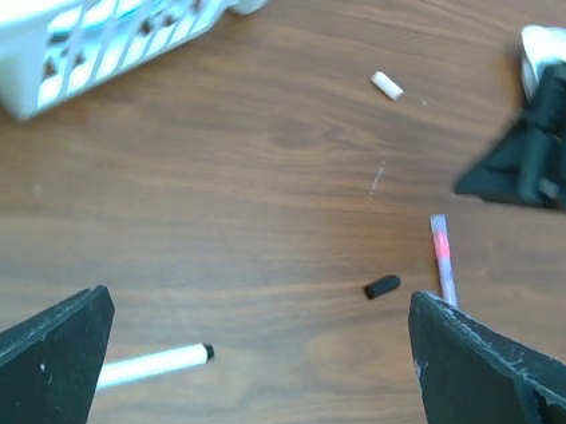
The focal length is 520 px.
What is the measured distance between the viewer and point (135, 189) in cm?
37.6

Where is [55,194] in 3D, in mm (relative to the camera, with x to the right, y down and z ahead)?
(-153, -12, 350)

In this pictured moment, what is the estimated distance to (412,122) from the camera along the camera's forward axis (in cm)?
52.0

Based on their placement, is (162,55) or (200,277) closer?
(200,277)

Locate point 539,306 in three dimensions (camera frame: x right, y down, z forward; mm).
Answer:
(253, 94, 509)

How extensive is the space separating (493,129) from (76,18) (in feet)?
1.482

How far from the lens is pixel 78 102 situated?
38.0 cm

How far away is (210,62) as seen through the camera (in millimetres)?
442

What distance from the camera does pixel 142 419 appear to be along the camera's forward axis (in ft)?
1.066

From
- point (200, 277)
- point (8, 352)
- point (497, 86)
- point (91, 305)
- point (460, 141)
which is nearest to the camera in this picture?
point (8, 352)

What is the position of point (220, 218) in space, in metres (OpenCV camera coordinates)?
(-0.048, 0.005, 0.395)

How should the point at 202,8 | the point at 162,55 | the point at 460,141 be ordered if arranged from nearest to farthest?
the point at 202,8, the point at 162,55, the point at 460,141

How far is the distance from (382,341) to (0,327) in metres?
0.274

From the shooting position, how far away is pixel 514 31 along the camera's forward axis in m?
0.658

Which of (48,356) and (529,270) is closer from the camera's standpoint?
(48,356)

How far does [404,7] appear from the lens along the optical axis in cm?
58.0

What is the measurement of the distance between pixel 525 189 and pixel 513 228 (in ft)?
0.593

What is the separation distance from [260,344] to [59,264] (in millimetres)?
147

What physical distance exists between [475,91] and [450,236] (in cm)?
19.2

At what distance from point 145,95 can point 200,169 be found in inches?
2.80

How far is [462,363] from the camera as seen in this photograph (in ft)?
0.349

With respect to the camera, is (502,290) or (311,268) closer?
(311,268)

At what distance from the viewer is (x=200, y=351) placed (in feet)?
1.149
